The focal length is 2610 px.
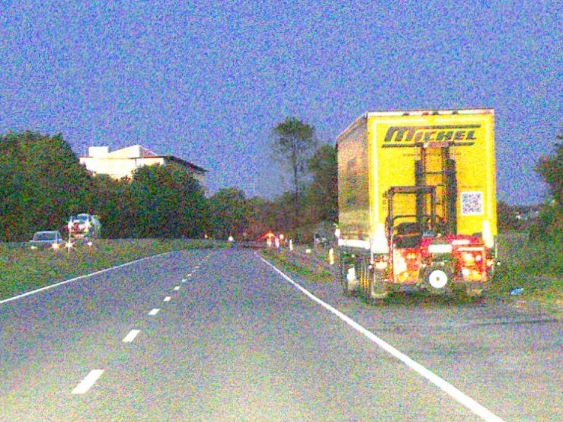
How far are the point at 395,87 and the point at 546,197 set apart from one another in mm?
3750

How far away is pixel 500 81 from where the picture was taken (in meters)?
52.8

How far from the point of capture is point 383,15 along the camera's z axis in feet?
173

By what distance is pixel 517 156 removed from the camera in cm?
5254

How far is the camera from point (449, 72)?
2083 inches

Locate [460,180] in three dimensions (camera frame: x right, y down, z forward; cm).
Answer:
(362, -62, 5281)

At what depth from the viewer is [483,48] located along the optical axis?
174ft

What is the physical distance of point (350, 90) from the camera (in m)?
52.7

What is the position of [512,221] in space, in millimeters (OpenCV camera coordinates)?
(4677, 214, 52958)

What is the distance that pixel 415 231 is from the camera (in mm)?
52759

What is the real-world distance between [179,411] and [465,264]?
3031 centimetres

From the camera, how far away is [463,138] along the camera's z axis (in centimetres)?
5281

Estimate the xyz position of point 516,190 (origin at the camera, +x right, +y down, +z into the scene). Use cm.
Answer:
(473, -42, 5253)

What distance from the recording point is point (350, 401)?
23.7 meters

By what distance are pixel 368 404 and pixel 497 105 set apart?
30.4 m
